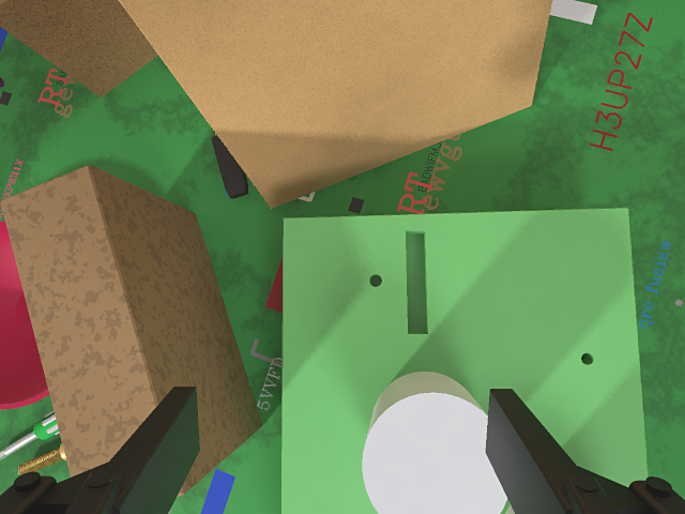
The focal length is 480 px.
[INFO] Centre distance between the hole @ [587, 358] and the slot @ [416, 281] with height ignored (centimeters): 8.8
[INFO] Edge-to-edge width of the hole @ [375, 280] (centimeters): 0.6
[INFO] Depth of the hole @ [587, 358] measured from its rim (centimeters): 1.1
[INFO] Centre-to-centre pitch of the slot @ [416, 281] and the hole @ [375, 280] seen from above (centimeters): 2.0
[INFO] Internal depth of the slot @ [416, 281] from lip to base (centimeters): 1.2
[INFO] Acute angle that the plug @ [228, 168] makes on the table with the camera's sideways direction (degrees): 73
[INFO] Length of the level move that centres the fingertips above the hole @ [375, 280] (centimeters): 4.9
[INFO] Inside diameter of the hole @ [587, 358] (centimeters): 0.6
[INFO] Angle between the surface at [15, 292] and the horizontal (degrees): 28
